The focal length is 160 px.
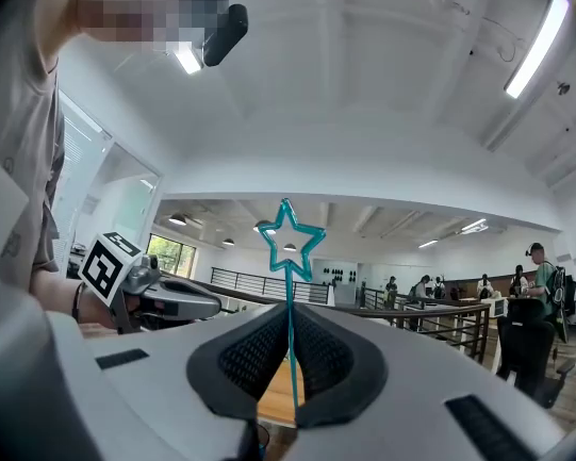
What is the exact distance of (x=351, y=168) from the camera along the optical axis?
5.781 ft

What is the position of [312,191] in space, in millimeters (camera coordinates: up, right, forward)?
(441, 273, 1755)

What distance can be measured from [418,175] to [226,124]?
3065 mm

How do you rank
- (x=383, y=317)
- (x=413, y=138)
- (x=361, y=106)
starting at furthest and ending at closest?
(x=361, y=106) > (x=413, y=138) > (x=383, y=317)

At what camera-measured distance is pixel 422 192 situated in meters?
1.503

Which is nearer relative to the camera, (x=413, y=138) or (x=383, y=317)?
(x=383, y=317)

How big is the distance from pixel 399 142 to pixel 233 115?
2633 millimetres

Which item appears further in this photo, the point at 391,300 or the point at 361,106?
the point at 391,300

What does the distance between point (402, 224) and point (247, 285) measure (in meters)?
7.111

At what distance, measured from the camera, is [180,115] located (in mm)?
2230

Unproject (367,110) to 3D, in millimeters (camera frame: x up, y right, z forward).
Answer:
(1880, 1234, 1995)

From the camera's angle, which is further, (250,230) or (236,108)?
(250,230)

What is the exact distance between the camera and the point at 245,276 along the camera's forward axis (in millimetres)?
7620

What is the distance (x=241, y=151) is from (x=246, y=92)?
101.3cm

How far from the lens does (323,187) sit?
1.744 m

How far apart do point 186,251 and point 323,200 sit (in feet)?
23.907

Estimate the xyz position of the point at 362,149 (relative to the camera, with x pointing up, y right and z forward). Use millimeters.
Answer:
(1043, 955, 1825)

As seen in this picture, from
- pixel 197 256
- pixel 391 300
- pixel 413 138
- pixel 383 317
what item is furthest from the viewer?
pixel 197 256

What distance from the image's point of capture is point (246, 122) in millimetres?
2365

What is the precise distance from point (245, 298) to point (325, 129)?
2.415 m

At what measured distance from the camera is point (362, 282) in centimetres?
702.2

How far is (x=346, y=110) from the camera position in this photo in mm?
2086

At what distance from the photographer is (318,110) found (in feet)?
7.115
